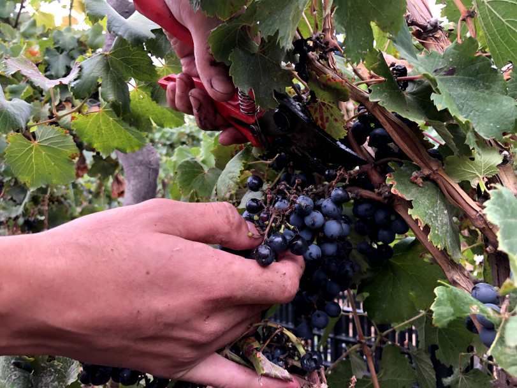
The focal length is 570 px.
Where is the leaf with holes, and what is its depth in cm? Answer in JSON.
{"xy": [36, 74], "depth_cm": 57.7}
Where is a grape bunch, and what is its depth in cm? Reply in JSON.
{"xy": [483, 320], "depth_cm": 33.9}
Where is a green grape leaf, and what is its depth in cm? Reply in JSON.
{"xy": [429, 208], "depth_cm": 39.4}
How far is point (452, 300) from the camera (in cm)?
32.5
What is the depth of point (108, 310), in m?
0.351
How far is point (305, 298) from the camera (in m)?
0.516
